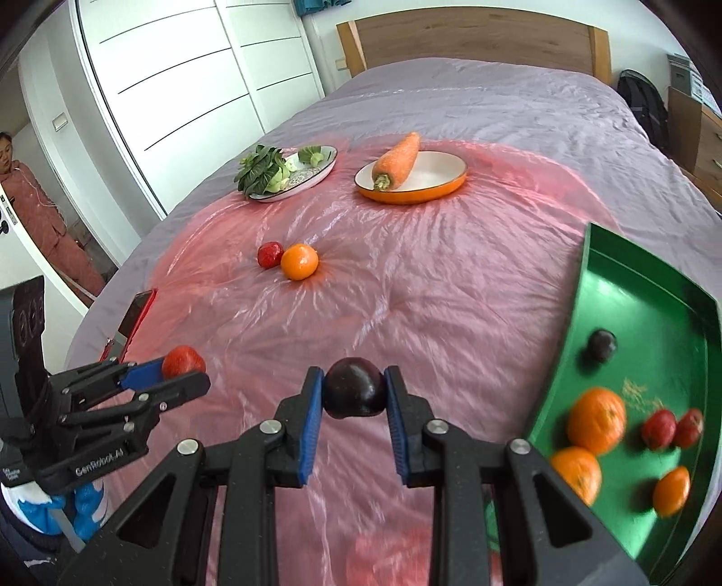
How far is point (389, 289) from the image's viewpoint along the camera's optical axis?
248 mm

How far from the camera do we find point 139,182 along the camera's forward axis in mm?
763

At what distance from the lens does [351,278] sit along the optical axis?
0.894 feet

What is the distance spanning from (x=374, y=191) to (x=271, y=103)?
1363 mm

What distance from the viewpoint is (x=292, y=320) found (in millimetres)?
261

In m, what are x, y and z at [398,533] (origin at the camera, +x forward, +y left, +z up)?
(0.125, -0.029, -0.140)

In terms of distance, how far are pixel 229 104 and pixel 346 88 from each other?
575mm

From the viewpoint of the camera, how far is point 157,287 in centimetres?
39.6

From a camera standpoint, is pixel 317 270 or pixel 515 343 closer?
pixel 515 343

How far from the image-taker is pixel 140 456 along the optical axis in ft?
0.312

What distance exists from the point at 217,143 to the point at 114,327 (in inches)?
40.34

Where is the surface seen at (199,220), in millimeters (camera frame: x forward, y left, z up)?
(440, 277, 150)

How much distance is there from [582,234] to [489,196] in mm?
129

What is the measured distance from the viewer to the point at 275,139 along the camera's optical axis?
2.363 ft

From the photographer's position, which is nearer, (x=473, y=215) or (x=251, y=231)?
(x=473, y=215)

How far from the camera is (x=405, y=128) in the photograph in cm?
52.7

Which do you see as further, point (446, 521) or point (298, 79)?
point (298, 79)

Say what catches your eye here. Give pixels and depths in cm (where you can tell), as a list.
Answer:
- dark plum (355, 393): 10.5 cm
- green tray (632, 315)
